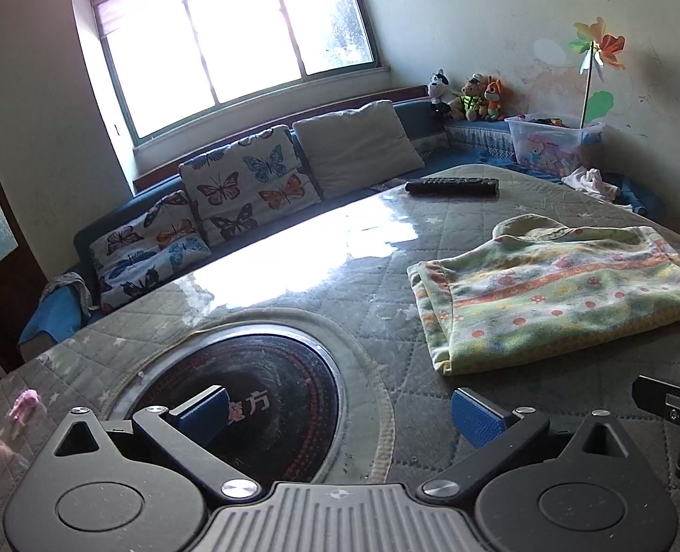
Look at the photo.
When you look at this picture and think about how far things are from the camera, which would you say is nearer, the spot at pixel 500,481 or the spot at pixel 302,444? It's the spot at pixel 500,481.
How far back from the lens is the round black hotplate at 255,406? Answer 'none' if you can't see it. Close to 269 millimeters.
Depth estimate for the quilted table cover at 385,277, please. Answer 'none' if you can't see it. I'd estimate 378 millimeters.
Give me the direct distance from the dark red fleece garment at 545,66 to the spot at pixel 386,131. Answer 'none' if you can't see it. none
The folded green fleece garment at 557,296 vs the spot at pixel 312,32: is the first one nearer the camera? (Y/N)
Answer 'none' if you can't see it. Y
